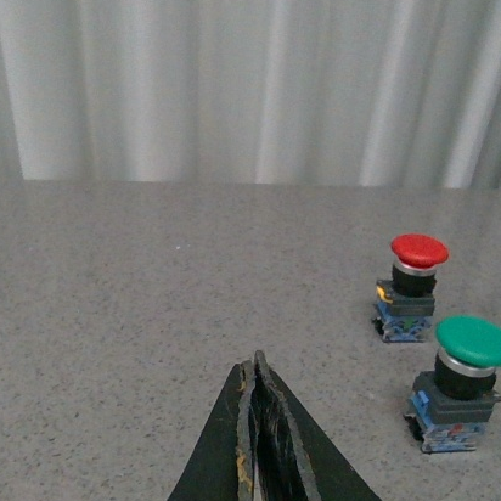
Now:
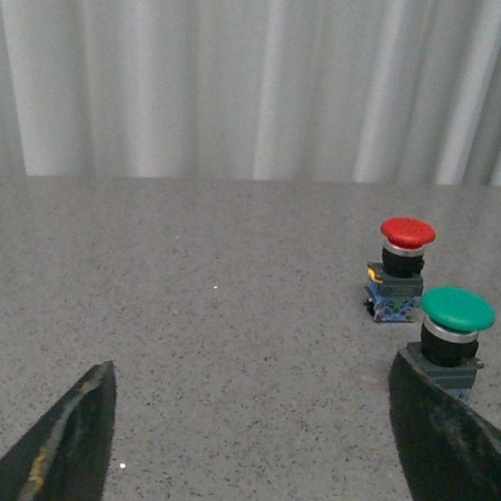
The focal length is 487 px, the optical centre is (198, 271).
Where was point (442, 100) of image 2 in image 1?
[451, 101]
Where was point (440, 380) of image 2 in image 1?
[456, 413]
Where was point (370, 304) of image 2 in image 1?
[378, 322]
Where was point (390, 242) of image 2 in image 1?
[401, 261]
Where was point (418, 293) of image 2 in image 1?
[430, 313]
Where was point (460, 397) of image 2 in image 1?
[475, 430]
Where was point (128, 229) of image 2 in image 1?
[127, 238]
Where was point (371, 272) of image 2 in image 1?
[380, 291]
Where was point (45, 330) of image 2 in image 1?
[41, 351]
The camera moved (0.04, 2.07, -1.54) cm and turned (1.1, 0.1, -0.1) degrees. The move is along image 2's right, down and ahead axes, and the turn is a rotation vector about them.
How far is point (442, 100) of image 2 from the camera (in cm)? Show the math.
Same point in image 1: (451, 101)
Lens distortion: small
Corrected for the turn = (451, 101) rotated by (-1.1, -0.1, 0.1) degrees = (449, 112)
Parallax in y = 112 - 100 = 12 px
Pixels from centre = 112 - 271 = -159 px
Depth = (focal length × move down - pixels from centre × move ahead) / parallax = (487 × 2.07 - (-159) × (-1.54)) / 12 = (1008.09 - 244.86) / 12 = 763.23 / 12 = 63.6 cm
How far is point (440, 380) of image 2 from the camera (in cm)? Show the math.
Same point in image 1: (456, 413)
Lens distortion: small
Corrected for the turn = (456, 413) rotated by (-1.1, -0.1, 0.1) degrees = (456, 424)
Parallax in y = 424 - 380 = 44 px
Pixels from centre = 424 - 271 = 153 px
Depth = (focal length × move down - pixels from centre × move ahead) / parallax = (487 × 2.07 - 153 × (-1.54)) / 44 = (1008.09 - (-235.62)) / 44 = 1243.71 / 44 = 28.3 cm
